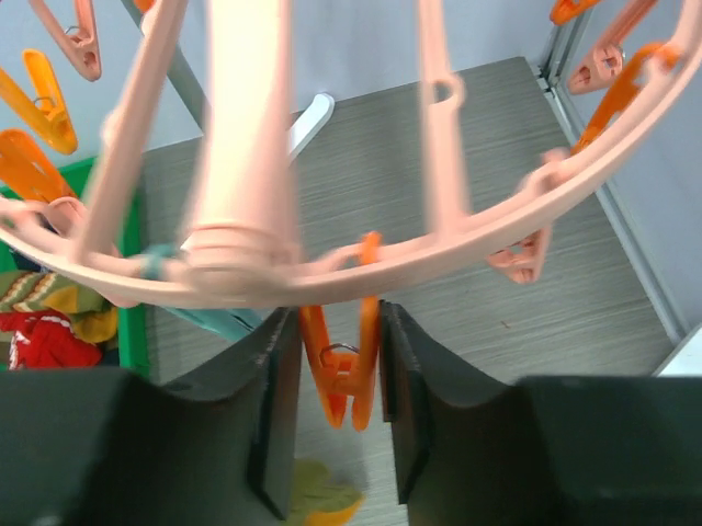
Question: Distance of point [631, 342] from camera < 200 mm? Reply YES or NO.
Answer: NO

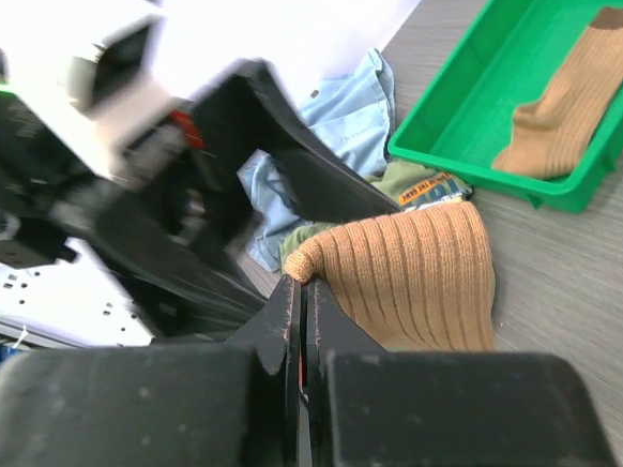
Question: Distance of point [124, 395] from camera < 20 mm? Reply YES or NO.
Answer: NO

